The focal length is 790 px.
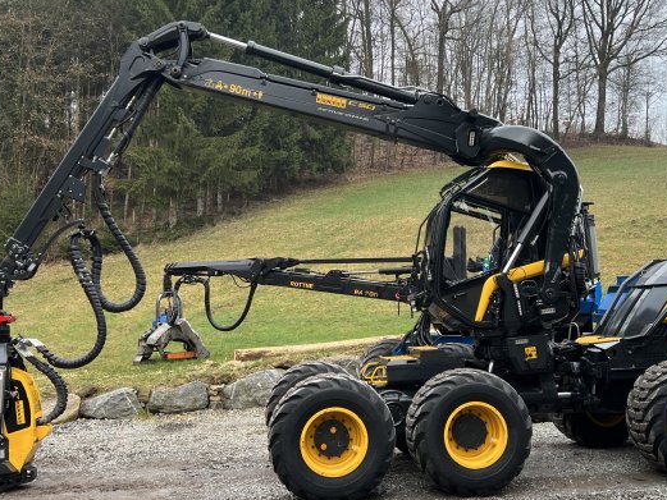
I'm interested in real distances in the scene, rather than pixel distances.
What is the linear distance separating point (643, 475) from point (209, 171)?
29.8m

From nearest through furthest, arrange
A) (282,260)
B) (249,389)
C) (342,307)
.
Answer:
(282,260) → (249,389) → (342,307)

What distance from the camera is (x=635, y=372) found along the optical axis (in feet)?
21.3

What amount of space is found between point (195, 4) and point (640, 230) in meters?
22.0

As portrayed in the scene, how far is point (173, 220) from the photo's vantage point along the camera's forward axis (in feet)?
116

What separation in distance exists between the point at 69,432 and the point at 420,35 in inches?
1689

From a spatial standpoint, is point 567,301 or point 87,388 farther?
point 87,388

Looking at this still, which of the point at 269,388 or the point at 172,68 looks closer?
the point at 172,68

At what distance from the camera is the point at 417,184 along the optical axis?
39.4 meters

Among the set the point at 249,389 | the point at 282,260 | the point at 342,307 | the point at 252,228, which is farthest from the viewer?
the point at 252,228

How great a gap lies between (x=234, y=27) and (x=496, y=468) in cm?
3571

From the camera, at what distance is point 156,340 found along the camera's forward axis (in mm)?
14133

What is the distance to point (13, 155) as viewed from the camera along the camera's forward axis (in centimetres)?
3450

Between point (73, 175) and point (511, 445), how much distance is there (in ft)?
13.4

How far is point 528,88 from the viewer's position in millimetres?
51708

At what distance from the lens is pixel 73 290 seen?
88.4 feet

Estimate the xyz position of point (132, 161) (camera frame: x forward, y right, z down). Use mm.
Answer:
(34016, -8435, -3730)

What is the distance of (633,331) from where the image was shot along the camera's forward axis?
266 inches

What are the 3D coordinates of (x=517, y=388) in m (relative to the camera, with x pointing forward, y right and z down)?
(6.63, 1.58, 1.19)

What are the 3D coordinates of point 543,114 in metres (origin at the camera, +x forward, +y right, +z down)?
(52.32, 14.22, -9.20)

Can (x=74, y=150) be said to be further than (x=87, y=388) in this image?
No

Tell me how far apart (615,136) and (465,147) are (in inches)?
1926

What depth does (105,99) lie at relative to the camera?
6623mm
